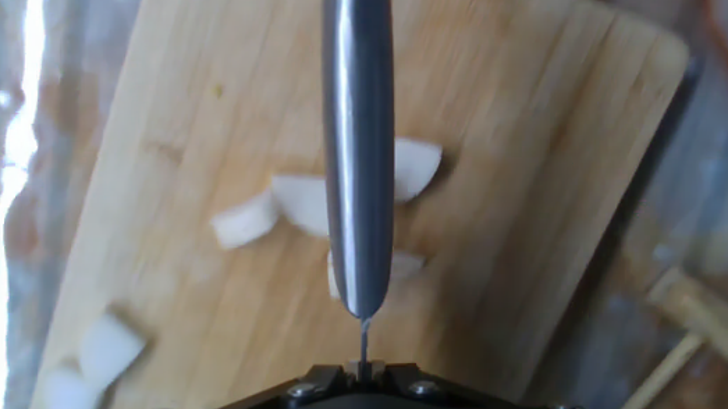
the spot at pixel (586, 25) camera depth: 0.27 m.
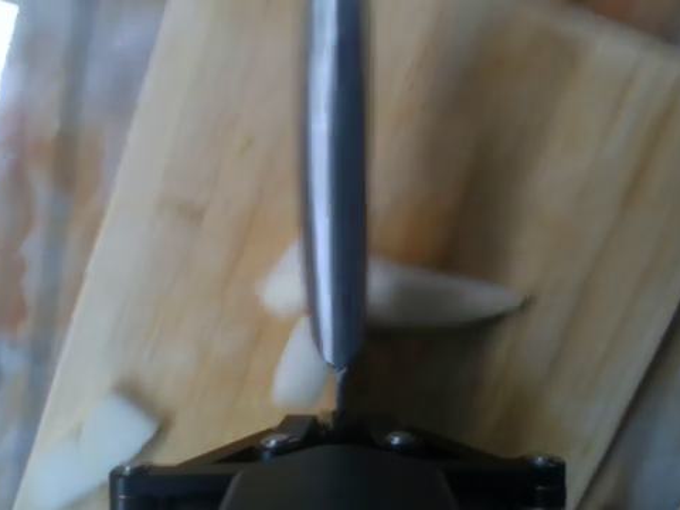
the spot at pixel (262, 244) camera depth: 0.27 m.
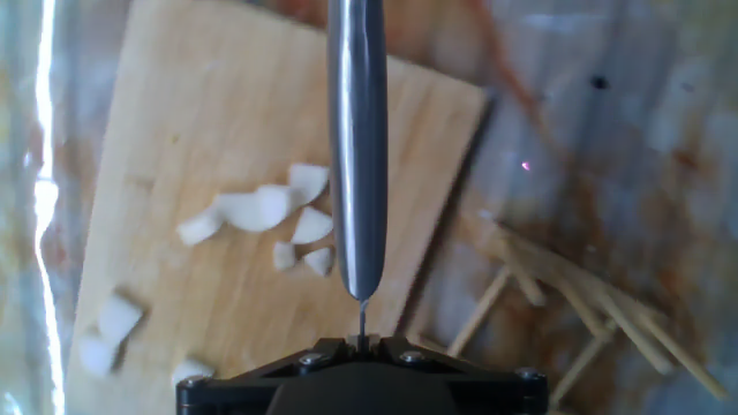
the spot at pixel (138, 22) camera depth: 0.33 m.
